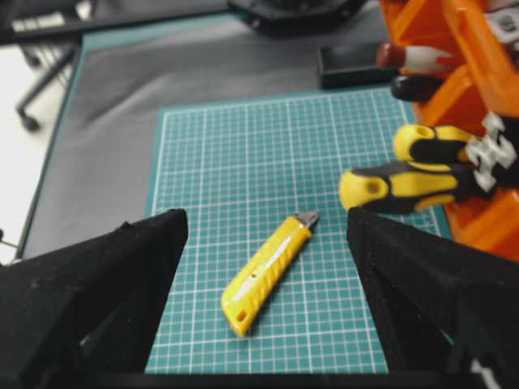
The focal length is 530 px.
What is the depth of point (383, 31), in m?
0.67
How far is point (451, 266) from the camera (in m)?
0.10
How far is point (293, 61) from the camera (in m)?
0.65
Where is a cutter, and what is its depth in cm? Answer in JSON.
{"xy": [268, 275], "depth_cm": 45.1}
